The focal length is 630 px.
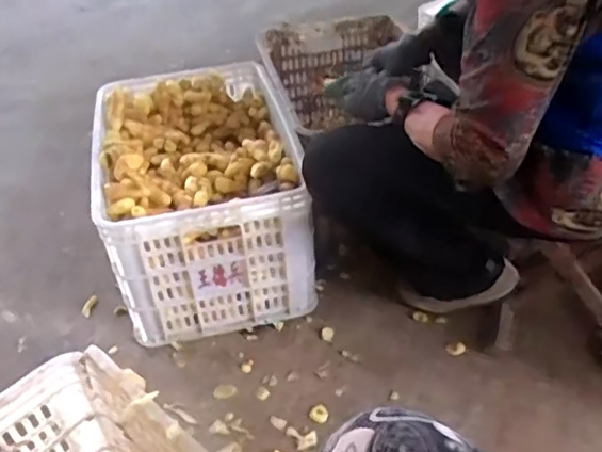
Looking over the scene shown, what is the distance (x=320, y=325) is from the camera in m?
1.123

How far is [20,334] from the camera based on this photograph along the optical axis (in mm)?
1172

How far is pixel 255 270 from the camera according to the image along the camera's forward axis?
106.9 cm

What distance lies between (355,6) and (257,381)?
4.116 ft

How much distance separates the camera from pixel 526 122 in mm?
771

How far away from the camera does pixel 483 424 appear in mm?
967

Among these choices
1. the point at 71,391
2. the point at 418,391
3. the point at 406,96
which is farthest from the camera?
the point at 418,391

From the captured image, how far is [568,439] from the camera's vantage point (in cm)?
92.5

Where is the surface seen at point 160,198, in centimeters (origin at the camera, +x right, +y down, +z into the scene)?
(-23.0, -4.5, 102.7)

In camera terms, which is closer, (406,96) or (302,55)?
(406,96)

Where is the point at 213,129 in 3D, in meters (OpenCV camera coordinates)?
(-0.173, -0.190, 1.238)

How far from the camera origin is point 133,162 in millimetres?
1047

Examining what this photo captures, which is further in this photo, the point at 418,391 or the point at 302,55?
the point at 302,55

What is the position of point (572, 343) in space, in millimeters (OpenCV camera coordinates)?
(437, 190, 1008)

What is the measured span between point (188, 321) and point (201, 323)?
0.99 inches

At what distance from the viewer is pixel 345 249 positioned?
1.234 meters

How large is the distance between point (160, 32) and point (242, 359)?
1.287 meters

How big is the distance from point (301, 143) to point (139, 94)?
1.167ft

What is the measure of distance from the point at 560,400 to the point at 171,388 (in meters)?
0.632

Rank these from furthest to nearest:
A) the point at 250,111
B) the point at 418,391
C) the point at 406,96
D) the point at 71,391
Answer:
the point at 250,111 > the point at 418,391 > the point at 406,96 > the point at 71,391

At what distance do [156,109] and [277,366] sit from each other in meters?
0.543

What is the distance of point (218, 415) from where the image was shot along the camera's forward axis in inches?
39.81

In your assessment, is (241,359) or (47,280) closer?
(241,359)
